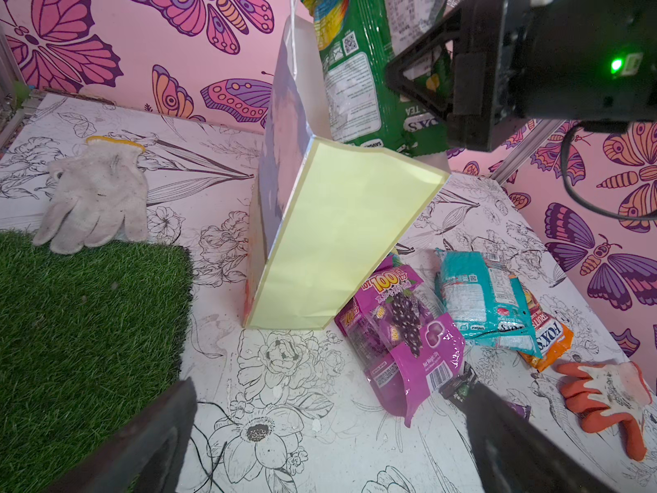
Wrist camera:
1. Could you estimate how far the green packet @ [354, 94] is from the camera?
about 0.230 meters
2. Need depth of the spot at pixel [188, 327] from the camera.
about 0.336 meters
3. In this picture, how far from the camera is the paper bag @ [334, 238]?
about 0.233 meters
4. Which is closest to the camera between the spot at pixel [227, 161] and the spot at pixel [458, 60]?
the spot at pixel [458, 60]
5. Which one is less deep in the scene, the spot at pixel [265, 26] or the spot at pixel [139, 240]?
the spot at pixel [139, 240]
